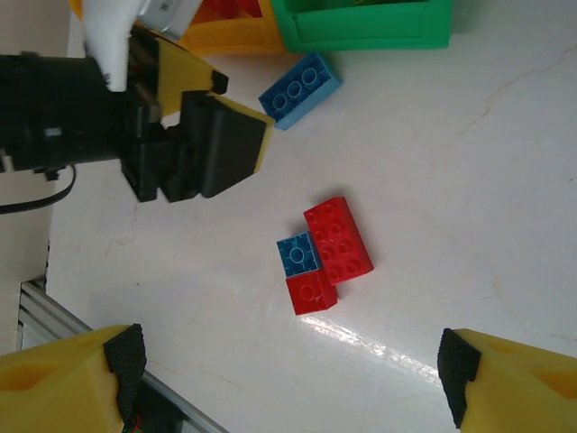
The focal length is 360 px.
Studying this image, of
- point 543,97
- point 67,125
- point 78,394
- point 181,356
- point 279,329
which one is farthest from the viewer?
point 181,356

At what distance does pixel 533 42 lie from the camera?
22.1cm

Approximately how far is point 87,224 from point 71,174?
80mm

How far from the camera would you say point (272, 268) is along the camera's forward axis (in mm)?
333

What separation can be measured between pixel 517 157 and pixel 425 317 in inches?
5.02

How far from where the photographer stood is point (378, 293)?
0.921 ft

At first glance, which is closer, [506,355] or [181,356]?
[506,355]

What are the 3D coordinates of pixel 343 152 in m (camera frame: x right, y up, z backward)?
(0.046, 0.052, -0.291)

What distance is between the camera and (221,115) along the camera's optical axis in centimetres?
18.6

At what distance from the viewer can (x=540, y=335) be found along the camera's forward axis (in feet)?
0.74

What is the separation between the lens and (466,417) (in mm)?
80

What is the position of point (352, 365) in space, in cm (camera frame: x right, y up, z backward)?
(5.5, -12.5, -29.5)

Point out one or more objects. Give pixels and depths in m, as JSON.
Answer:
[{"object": "long red brick", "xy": [338, 238], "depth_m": 0.277}, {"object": "small red brick", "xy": [311, 290], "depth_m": 0.288}, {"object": "small blue brick", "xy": [297, 255], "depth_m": 0.296}]

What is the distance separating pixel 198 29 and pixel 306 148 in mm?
140

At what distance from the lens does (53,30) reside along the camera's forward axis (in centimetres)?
55.2

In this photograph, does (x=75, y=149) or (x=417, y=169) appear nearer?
(x=75, y=149)

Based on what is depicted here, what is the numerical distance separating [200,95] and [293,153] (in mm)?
134

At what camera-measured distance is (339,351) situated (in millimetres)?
301
